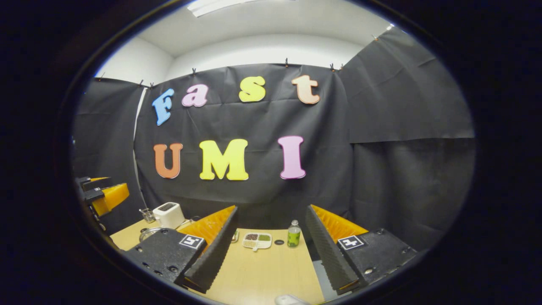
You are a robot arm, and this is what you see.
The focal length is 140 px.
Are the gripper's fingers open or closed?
The gripper's fingers are open.
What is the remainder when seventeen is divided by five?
The remainder is two
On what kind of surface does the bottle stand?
On a wooden-looking table
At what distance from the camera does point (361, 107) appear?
0.669 meters
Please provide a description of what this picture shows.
A fisheye view shows two gripper fingers with orange inner surfaces over a light wooden-looking table holding several small items, in front of a black curtain decorated with large colourful letters.
